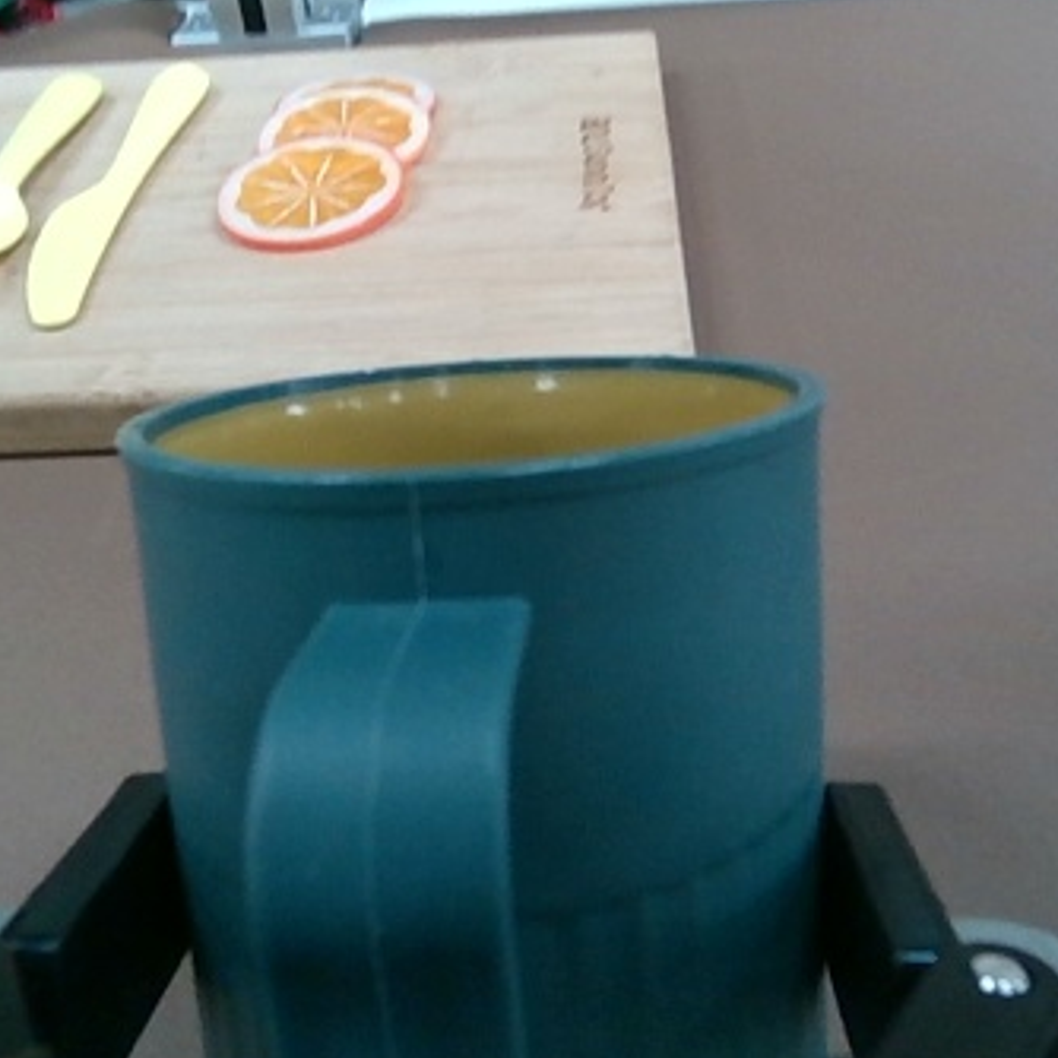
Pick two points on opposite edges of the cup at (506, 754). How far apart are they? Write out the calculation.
Real size: about 6.9 cm
Opposite edges: (169, 758), (821, 752)
Apparent size = sqrt((821 - 169)^2 + (758 - 752)^2) = 652 px
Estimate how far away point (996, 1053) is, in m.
0.097
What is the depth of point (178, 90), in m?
0.449
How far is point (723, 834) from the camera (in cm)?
12.0
